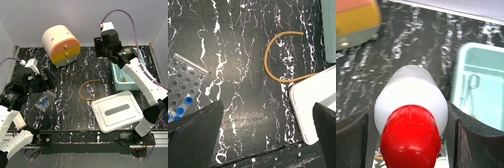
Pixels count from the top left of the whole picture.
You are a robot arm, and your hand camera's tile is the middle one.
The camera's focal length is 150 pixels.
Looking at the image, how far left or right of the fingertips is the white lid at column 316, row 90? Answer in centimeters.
Right by 16.2 cm
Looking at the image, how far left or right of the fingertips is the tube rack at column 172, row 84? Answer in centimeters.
Left by 20.4 cm
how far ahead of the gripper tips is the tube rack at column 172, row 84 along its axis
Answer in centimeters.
12.5 cm
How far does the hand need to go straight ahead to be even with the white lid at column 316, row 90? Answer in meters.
0.236 m
